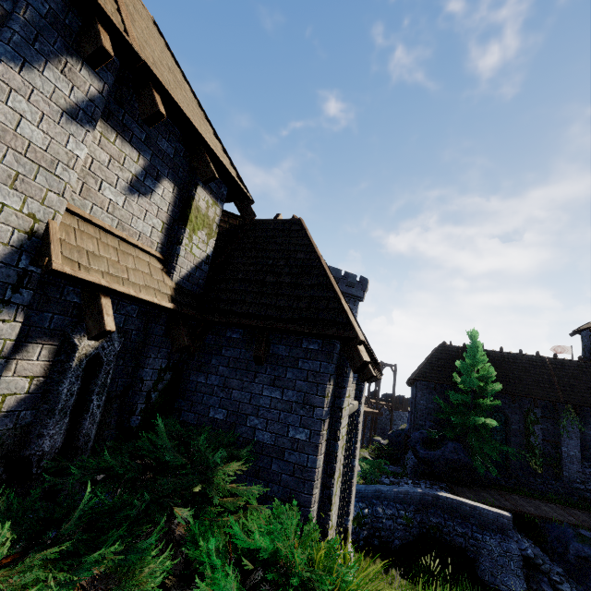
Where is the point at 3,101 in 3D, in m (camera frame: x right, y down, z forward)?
(-2.87, -1.91, 2.90)

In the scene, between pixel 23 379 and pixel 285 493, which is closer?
pixel 23 379

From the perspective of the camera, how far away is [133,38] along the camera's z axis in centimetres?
400

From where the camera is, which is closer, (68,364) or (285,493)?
(68,364)

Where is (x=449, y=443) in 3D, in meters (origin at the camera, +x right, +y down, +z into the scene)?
(9.68, 9.33, 18.61)

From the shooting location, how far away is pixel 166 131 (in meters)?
5.13

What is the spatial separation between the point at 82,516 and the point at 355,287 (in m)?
39.0

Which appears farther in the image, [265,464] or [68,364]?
[265,464]

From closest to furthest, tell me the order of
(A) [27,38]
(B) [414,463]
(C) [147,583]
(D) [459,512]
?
(C) [147,583] → (A) [27,38] → (D) [459,512] → (B) [414,463]

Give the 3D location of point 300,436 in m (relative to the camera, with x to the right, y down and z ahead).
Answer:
(0.08, 2.35, 4.93)

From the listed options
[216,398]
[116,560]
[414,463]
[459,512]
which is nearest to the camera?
[116,560]

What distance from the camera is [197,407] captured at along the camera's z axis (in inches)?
221

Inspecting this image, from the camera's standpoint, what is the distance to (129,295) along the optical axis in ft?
13.1

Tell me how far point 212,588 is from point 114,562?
0.91 meters

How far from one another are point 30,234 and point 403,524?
642 inches

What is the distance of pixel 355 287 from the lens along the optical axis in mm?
40219

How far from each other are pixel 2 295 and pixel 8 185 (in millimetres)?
1117

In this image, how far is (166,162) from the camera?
17.0ft

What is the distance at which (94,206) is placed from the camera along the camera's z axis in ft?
13.3

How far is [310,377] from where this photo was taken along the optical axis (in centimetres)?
514

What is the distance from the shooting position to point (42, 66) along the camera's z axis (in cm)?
319

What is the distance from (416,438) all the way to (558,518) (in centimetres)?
730

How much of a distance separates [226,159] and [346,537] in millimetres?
10239
